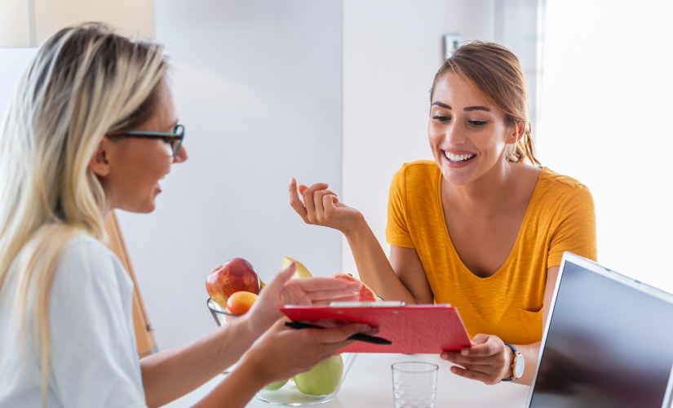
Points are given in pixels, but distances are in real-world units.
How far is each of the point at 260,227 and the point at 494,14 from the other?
2.12 meters

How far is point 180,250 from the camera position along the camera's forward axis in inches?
101

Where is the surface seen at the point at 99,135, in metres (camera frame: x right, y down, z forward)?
(-0.31, -0.09, 0.74)

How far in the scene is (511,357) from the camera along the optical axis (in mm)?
1067

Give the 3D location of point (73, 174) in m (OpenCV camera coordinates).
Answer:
(-0.34, -0.04, 0.73)

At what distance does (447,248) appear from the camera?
1.53 metres

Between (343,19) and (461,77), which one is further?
(343,19)

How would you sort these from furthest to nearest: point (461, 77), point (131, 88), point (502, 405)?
point (461, 77) > point (502, 405) > point (131, 88)

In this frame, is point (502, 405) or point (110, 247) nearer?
point (502, 405)

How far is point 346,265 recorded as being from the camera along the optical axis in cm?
227

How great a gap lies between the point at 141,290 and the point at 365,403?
1989mm

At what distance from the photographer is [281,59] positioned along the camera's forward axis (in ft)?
7.29

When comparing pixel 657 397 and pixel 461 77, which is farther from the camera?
pixel 461 77

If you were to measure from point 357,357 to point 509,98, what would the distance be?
0.72m

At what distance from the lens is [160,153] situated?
834 millimetres

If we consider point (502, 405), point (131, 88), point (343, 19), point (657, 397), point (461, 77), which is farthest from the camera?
point (343, 19)

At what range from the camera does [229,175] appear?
94.4 inches

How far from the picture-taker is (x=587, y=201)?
4.47 feet

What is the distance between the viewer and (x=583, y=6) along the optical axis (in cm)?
300

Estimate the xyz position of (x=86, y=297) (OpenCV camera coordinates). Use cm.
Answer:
(-30, 11, 68)

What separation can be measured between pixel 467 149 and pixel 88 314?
988 mm

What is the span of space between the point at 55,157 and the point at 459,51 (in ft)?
3.47

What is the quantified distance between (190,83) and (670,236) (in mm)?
2444
